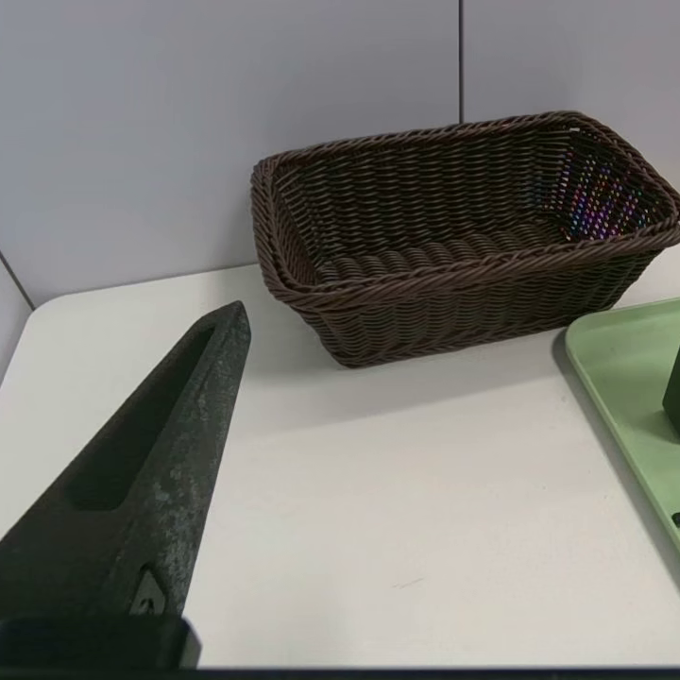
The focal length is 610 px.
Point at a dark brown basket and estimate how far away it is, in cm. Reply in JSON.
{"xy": [458, 234], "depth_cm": 56.6}
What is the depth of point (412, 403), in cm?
43.1
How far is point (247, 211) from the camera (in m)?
0.531
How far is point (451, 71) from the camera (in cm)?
48.9
